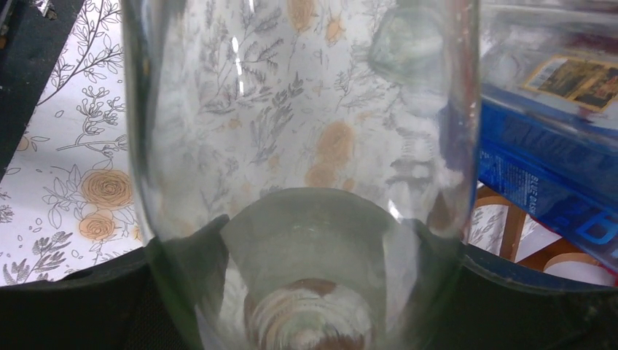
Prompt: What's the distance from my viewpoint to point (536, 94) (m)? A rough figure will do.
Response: approx. 0.27 m

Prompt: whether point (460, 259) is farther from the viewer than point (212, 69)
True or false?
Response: false

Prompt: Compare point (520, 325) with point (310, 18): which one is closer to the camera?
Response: point (520, 325)

